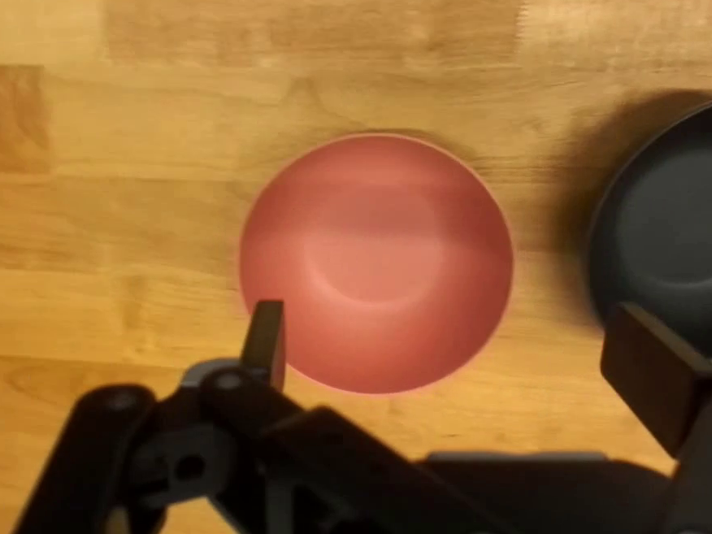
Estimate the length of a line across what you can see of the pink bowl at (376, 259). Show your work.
True size ~ 17.7 cm
Edges: (300, 158), (456, 370)
Size in the image = sqrt((456 - 300)**2 + (370 - 158)**2) = 263 px
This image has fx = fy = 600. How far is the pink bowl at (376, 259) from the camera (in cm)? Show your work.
Depth = focal length * true size / size in the image = 600 * 17.7 / 263 = 40.4 cm
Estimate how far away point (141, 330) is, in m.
0.474
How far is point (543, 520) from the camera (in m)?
0.083
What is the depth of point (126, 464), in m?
0.092
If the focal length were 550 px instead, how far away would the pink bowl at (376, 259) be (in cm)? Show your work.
Depth = focal length * true size / size in the image = 550 * 17.7 / 263 = 37.0 cm
